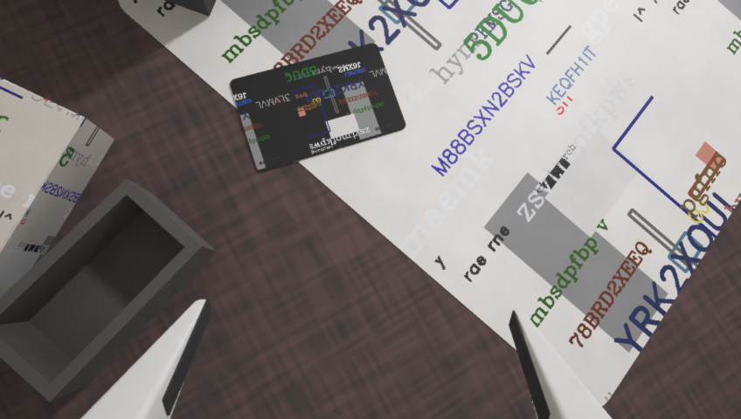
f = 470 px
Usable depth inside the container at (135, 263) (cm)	2.9
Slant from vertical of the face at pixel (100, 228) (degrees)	0
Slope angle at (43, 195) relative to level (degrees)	90
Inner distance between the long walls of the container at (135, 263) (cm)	3.5
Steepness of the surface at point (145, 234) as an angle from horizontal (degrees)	0
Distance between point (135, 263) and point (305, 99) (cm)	12.2
